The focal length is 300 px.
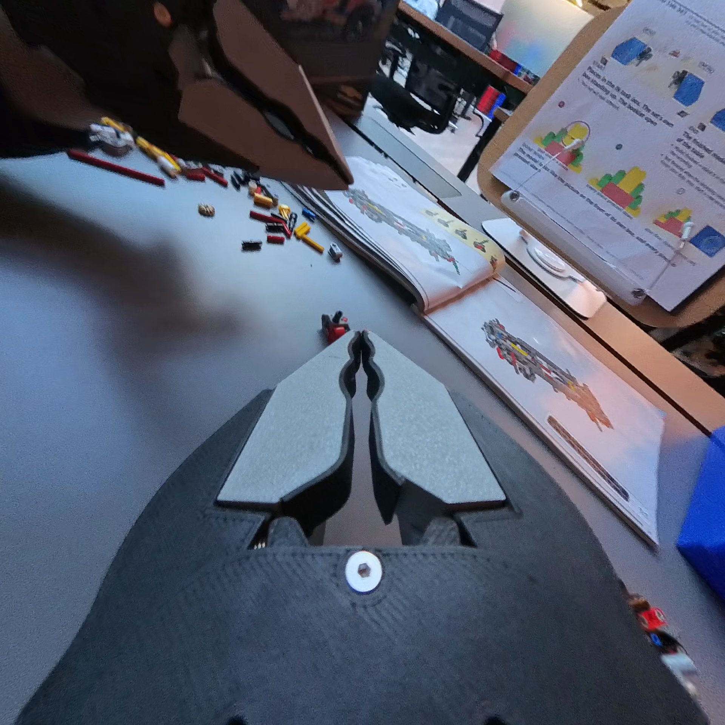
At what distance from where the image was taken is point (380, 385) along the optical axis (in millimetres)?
99

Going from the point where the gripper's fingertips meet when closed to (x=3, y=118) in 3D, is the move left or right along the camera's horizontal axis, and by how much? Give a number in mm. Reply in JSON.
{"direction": "left", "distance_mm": 199}

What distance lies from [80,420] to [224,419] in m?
0.06

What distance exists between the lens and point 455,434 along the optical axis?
8.1 cm

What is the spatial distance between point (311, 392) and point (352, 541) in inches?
4.07

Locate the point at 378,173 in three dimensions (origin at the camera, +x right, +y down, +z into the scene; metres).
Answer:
(0.023, -0.274, 0.442)

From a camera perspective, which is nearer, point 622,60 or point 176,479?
point 176,479

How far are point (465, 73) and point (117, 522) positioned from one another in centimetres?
209.5

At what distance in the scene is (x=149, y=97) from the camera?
0.14m

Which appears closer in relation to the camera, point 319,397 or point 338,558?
point 338,558

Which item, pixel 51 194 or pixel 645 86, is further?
pixel 645 86

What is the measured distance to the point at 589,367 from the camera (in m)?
0.36

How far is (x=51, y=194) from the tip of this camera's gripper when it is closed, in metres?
0.24

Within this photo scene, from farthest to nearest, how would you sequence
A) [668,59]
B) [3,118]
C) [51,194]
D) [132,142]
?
[668,59], [132,142], [51,194], [3,118]

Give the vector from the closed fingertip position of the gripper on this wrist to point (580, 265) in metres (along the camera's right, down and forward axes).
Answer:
(0.276, -0.109, 0.233)

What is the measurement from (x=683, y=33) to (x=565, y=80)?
0.11 meters

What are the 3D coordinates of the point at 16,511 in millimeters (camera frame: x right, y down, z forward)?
(-132, 57, 116)

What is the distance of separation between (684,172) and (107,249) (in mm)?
572

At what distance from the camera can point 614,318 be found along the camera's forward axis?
1.651ft

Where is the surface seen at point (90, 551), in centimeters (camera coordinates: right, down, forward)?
(-10.5, 7.3, 11.8)

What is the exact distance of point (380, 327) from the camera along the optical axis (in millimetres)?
260

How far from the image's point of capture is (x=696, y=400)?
0.44 metres

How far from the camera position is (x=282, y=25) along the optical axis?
1.607ft

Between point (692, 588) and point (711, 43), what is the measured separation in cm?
54.0

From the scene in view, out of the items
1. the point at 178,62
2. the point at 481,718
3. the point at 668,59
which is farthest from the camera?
the point at 668,59

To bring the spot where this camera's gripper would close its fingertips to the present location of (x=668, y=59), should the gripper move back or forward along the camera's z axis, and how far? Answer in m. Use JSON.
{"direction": "forward", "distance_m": 0.186}

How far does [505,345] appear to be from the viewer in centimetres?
31.0
